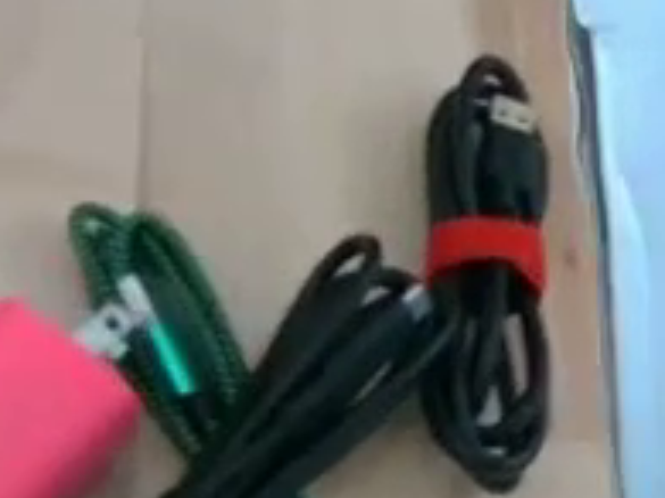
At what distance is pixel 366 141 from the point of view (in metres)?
0.322

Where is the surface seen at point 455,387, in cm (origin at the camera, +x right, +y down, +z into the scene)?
(2.9, 3.2, 25.9)

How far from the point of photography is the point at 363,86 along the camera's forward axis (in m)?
0.332

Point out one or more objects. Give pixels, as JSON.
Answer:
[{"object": "black cable", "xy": [410, 346]}]

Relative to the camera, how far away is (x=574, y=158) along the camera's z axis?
347mm

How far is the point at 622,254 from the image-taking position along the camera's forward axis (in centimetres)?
10.0

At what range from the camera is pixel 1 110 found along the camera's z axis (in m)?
0.290

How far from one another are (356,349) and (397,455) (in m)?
0.042

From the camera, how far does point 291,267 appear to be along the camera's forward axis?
0.291 metres

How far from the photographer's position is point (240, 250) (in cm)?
29.0

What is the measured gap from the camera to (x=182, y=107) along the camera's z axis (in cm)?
30.8

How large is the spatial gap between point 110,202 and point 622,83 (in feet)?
0.641

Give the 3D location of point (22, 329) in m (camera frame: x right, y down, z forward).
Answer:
(-0.056, 0.016, 0.224)

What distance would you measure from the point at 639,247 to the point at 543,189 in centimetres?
21.1

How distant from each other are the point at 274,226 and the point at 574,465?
9.9 cm
